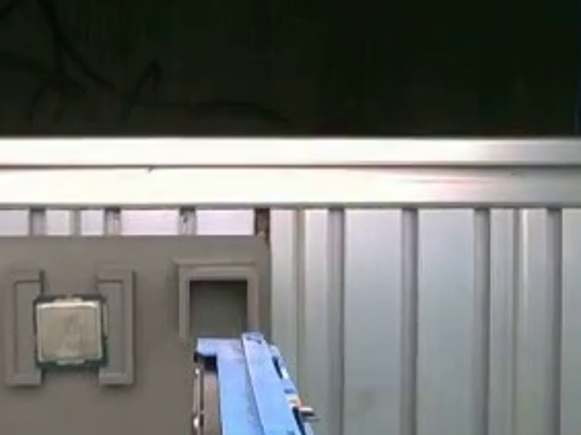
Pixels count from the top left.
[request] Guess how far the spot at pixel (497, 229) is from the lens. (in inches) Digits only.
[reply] 17.9
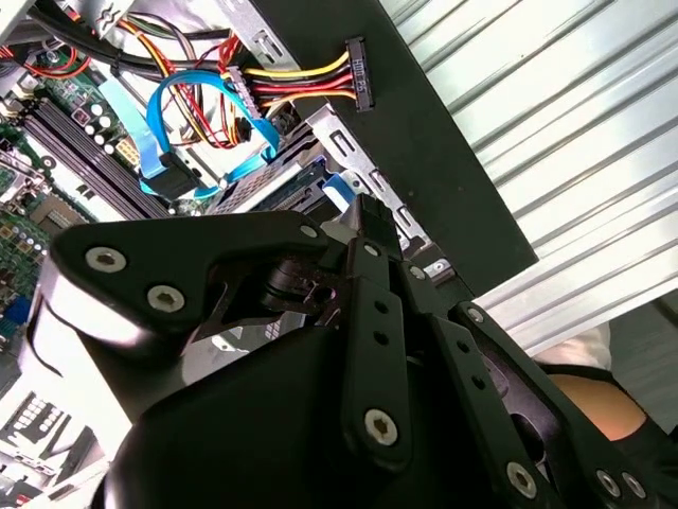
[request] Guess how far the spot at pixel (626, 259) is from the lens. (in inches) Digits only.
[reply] 16.0
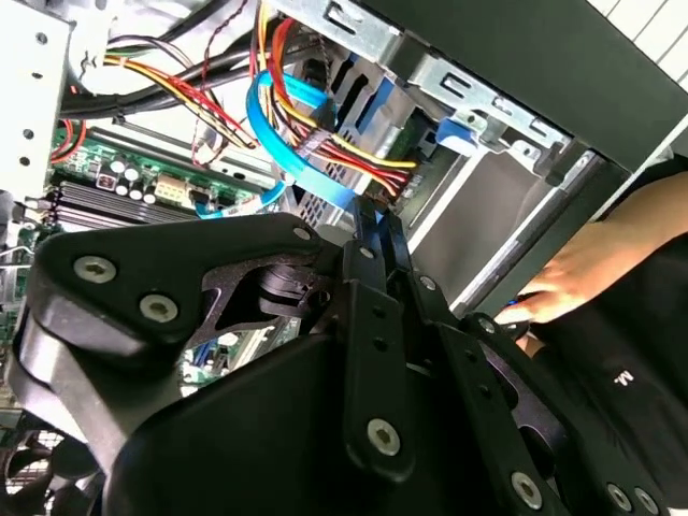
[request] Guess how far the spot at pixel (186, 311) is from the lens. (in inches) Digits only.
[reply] 2.9
